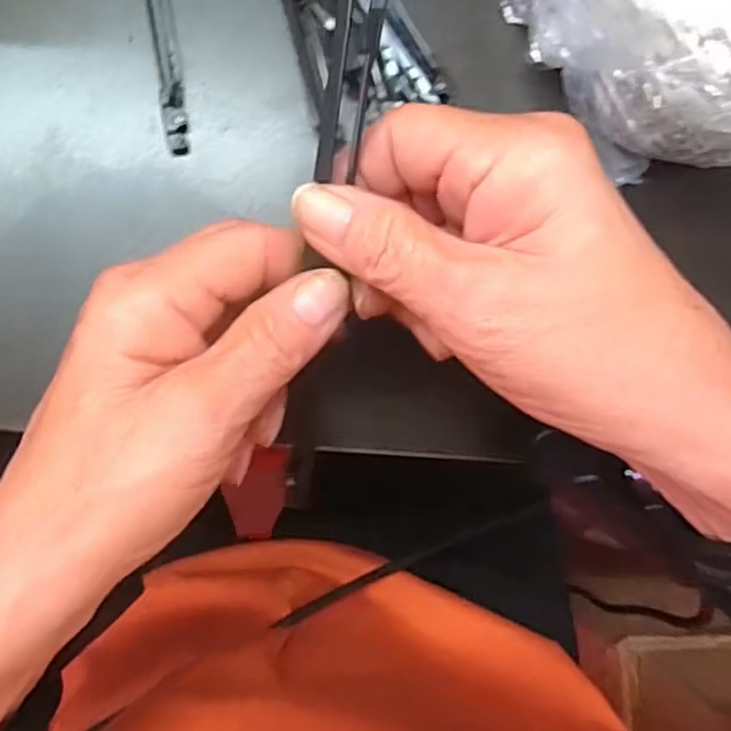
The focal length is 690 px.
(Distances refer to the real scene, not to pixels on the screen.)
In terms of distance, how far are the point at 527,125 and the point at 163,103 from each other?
164 millimetres

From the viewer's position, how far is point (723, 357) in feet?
0.58

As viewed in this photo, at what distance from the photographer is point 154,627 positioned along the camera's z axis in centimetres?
34.4

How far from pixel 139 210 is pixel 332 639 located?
0.23m

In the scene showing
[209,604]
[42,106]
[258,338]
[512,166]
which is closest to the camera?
[512,166]

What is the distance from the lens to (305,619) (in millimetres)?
380

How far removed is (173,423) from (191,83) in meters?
0.17

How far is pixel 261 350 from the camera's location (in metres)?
0.19

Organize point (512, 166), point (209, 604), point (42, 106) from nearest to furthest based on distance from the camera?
point (512, 166) < point (42, 106) < point (209, 604)

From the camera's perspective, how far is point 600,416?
175 mm

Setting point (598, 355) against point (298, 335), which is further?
point (298, 335)

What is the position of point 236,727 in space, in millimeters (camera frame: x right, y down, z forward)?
(-50, 127, 276)

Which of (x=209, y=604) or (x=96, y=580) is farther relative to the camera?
(x=209, y=604)

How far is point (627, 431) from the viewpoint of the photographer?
0.577ft

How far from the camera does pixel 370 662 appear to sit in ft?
1.22

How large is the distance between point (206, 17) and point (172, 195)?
0.08 m

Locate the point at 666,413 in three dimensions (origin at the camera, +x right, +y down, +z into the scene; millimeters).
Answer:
(67, 9, 172)

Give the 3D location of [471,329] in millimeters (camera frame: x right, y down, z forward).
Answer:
(25, -10, 171)

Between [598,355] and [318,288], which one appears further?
[318,288]

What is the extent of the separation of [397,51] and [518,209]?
0.14 metres

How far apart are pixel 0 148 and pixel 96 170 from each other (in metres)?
0.04

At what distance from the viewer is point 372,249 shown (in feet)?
0.59

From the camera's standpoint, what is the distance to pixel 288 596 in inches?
15.24
